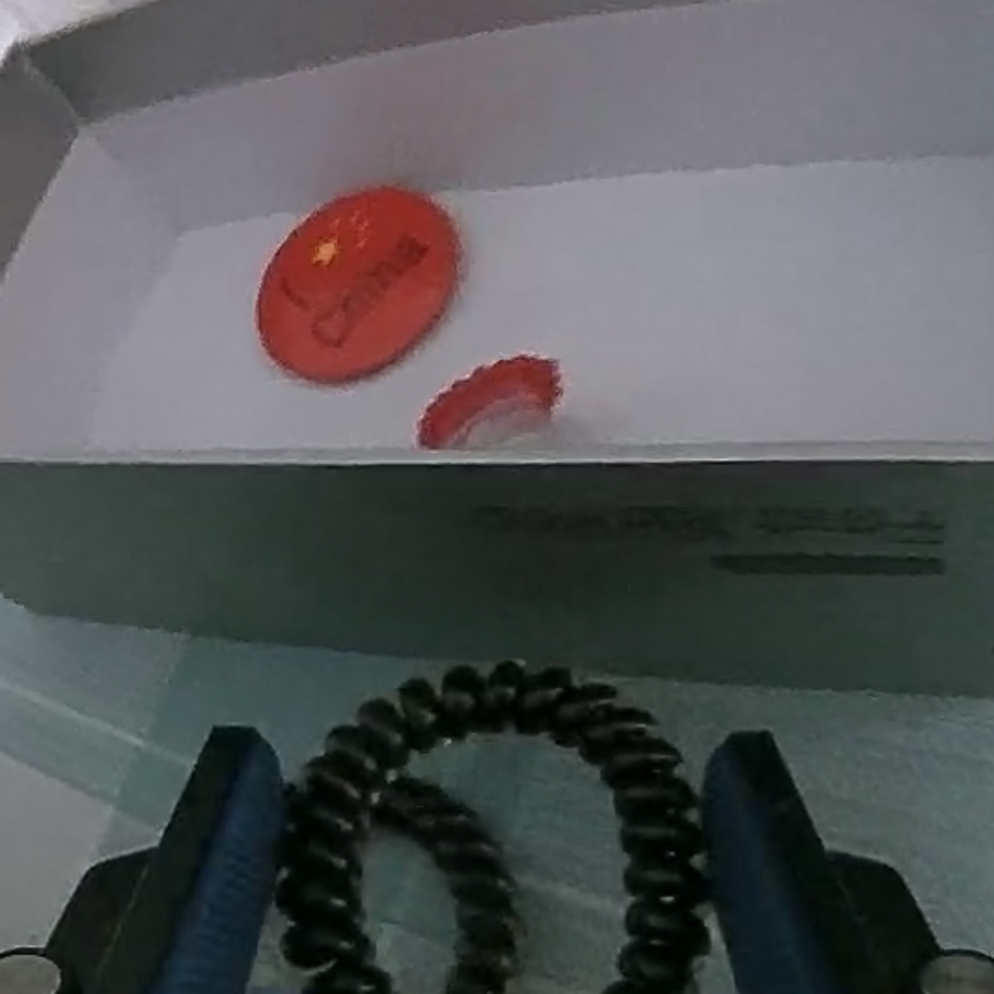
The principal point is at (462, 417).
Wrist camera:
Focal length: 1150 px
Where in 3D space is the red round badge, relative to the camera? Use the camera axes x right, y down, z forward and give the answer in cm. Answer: -2.4, -3.3, 21.0
